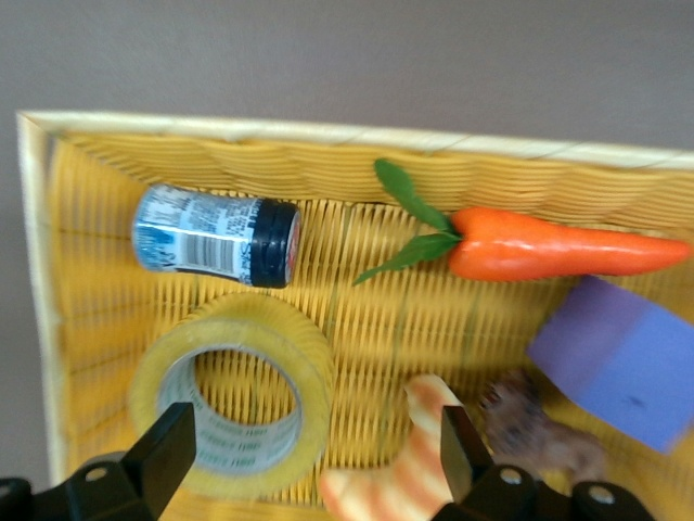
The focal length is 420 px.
Taking depth into account, what's the distance between pixel (294, 420) and pixel (596, 379)?
a) 116 mm
b) 172 mm
-> b)
Taking depth into account, what's the distance between pixel (640, 343) and pixel (589, 308)?
a) 33 mm
b) 63 mm
c) 9 mm
d) 17 mm
-> a)
Taking depth into account, what's the distance between pixel (526, 98) and pixel (138, 323)?
a) 584 mm
b) 274 mm
-> b)
Say the depth of pixel (589, 308).
a) 385 mm
b) 1073 mm
c) 231 mm
d) 643 mm
-> c)
Relative to the camera, is pixel (596, 379) nearer than pixel (526, 98)?
a) Yes
b) No
-> a)
